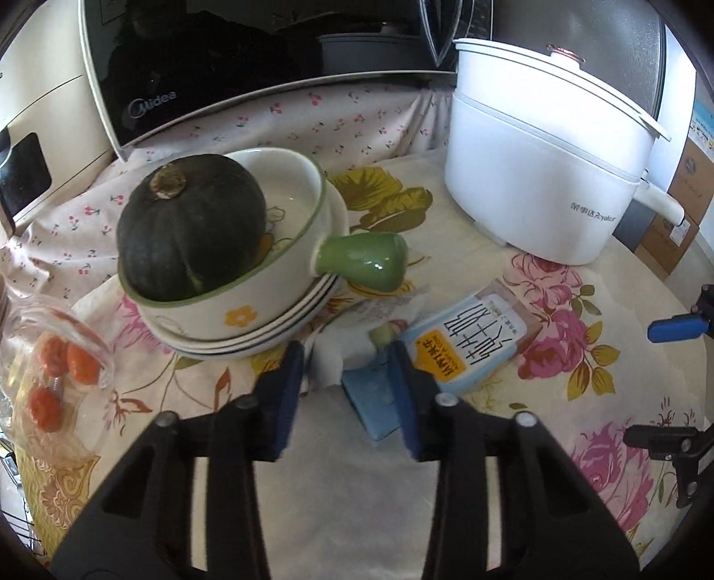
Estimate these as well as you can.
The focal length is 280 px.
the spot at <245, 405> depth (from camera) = 2.9 inches
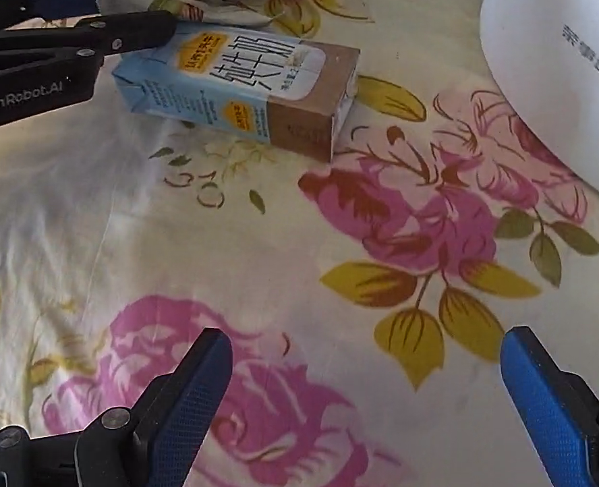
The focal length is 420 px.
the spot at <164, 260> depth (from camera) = 7.3 inches
